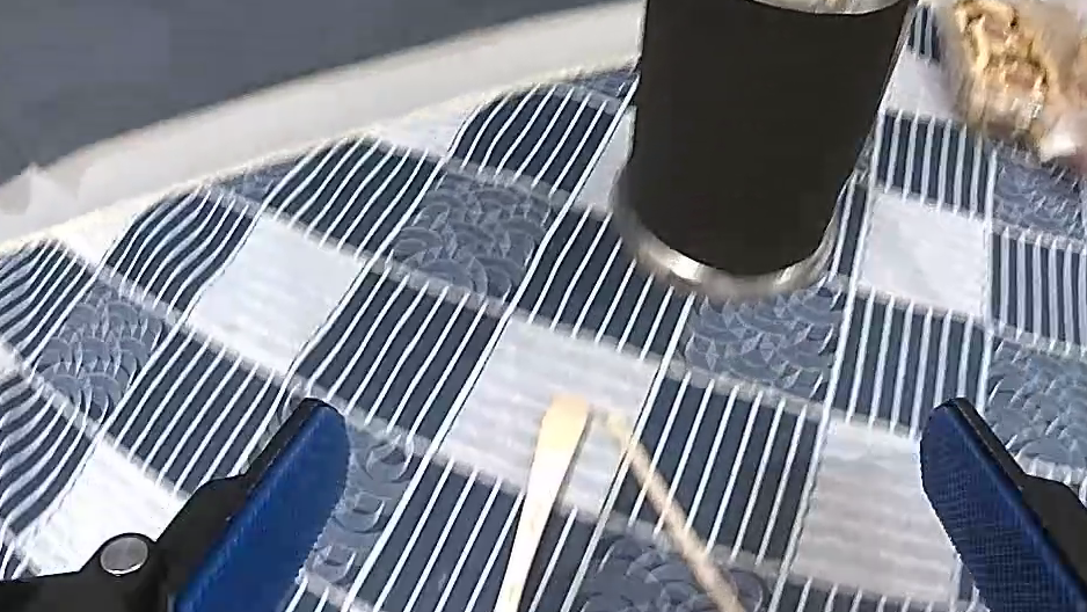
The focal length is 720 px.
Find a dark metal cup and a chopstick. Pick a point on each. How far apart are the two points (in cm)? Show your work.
Dark metal cup: at (758, 102), depth: about 25.3 cm
Chopstick: at (675, 522), depth: about 26.3 cm
Offset across the image: about 16.5 cm
Depth offset = 26.3 - 25.3 = 1.0 cm
Distance = sqrt(offset across the image^2 + depth offset^2) = sqrt(16.5^2 + 1.0^2) = 16.5 cm
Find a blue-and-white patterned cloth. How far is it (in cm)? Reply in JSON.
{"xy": [436, 275], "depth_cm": 33.4}
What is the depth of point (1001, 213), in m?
0.385
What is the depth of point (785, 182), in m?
0.283
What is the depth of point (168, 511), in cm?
24.0
